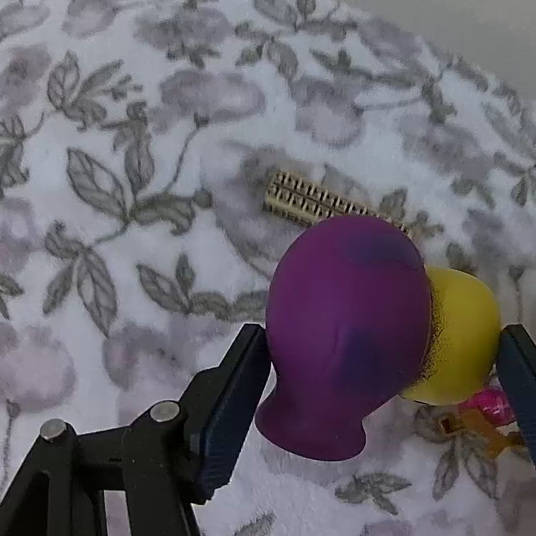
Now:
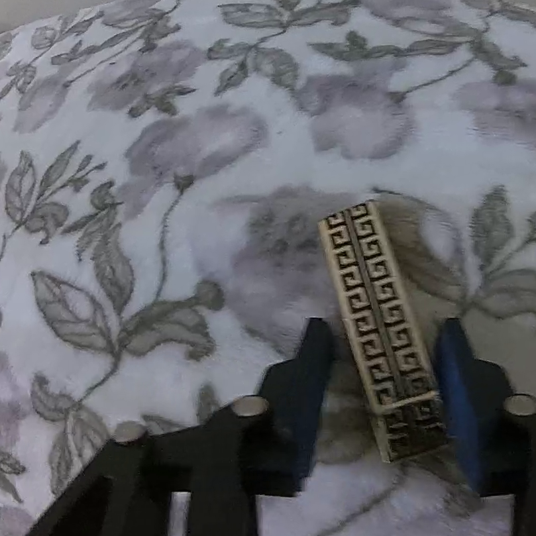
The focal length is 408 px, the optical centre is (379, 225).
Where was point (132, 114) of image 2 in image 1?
[169, 56]
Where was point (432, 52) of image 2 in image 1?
[393, 84]
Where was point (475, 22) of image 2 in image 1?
[433, 70]
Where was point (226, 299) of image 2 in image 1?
[214, 204]
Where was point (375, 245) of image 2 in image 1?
[315, 199]
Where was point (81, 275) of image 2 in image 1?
[111, 161]
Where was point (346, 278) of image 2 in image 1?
[295, 211]
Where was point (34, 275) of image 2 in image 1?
[70, 150]
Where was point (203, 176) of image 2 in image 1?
[216, 121]
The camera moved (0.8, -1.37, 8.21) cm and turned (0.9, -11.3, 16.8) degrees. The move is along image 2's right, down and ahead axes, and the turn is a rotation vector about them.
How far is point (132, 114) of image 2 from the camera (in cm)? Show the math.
Same point in image 1: (169, 56)
Lens distortion: too large to triangulate
Estimated depth ≈ 17.8 cm
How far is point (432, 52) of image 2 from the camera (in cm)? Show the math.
Same point in image 1: (393, 84)
Lens distortion: too large to triangulate
Estimated depth ≈ 20.2 cm
